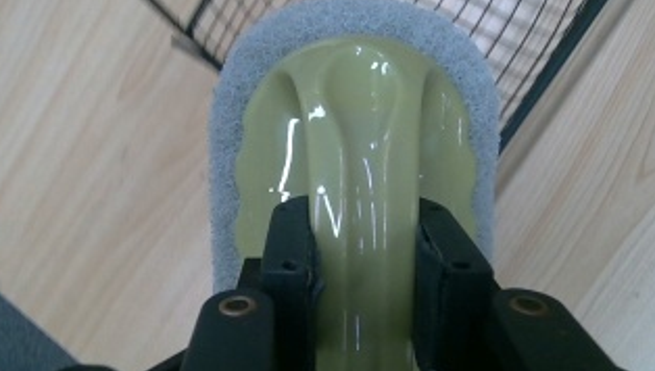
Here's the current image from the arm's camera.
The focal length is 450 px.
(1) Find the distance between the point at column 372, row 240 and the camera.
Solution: It's about 8.7 centimetres away.
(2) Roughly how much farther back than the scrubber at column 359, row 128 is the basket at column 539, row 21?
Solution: by 16.8 centimetres
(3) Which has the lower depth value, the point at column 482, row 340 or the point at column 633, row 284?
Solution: It's the point at column 482, row 340.
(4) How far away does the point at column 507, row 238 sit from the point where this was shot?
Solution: 24.9 centimetres or so.
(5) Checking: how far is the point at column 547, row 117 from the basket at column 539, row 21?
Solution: Approximately 5.3 centimetres.
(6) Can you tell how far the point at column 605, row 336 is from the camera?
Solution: Looks like 23.6 centimetres.
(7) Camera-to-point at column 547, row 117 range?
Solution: Depth: 25.2 centimetres.
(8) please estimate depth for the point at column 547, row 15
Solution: Estimated at 25.6 centimetres.
